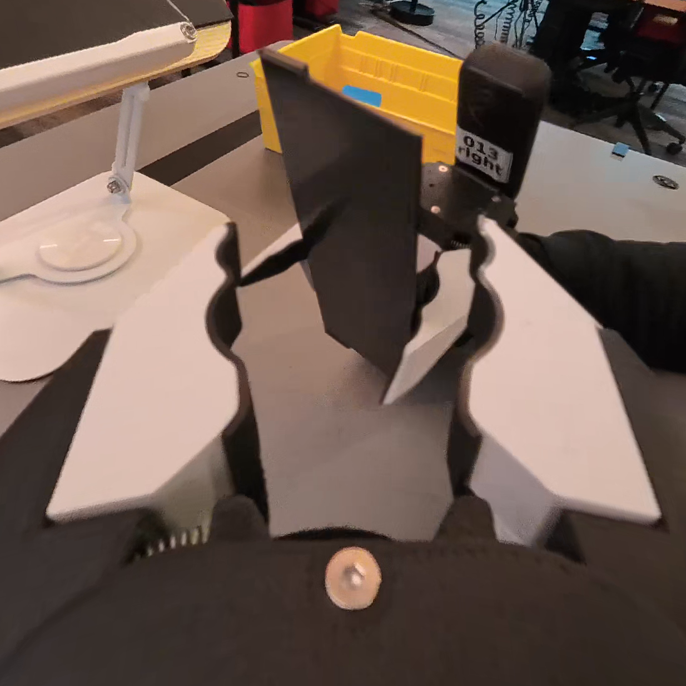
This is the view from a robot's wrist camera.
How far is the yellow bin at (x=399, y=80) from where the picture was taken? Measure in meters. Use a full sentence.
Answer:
The z-distance from the camera to the yellow bin at (x=399, y=80) is 0.569m.
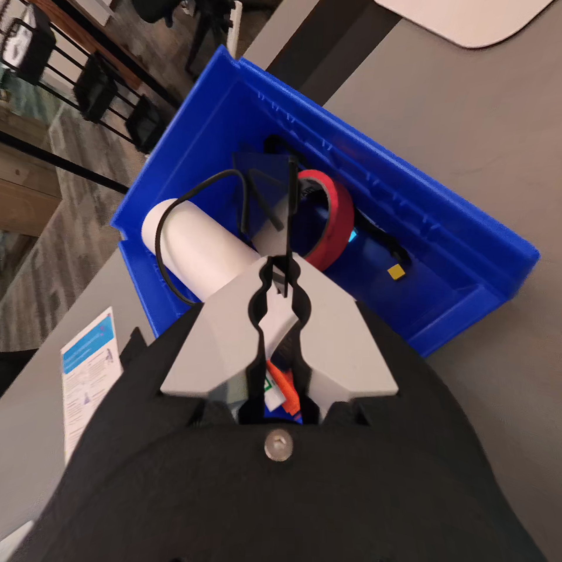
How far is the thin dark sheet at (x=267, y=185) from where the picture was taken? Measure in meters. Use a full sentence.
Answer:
The z-distance from the camera to the thin dark sheet at (x=267, y=185) is 0.146m.
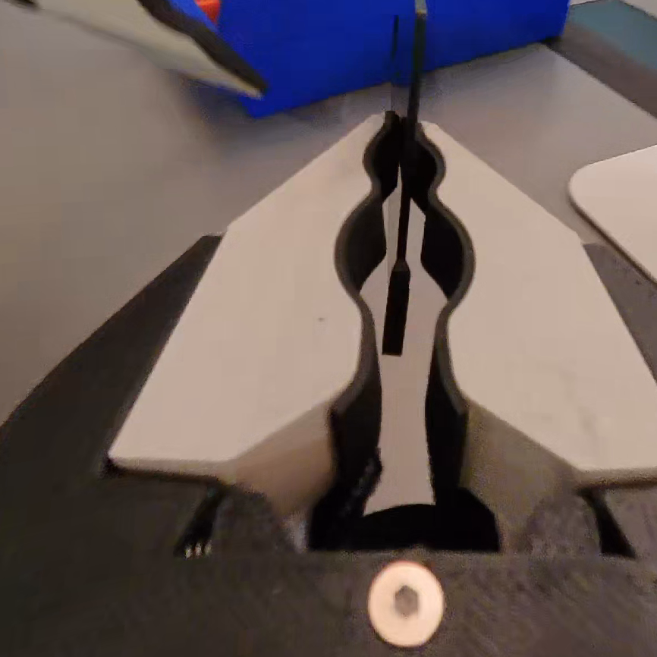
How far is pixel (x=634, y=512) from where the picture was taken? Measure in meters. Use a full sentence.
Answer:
The z-distance from the camera to pixel (x=634, y=512) is 0.063m.
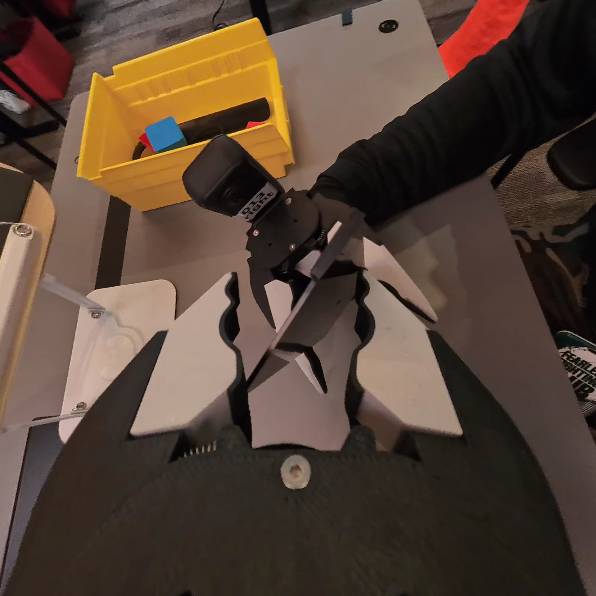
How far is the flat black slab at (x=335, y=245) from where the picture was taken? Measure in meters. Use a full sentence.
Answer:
The z-distance from the camera to the flat black slab at (x=335, y=245) is 0.103m.
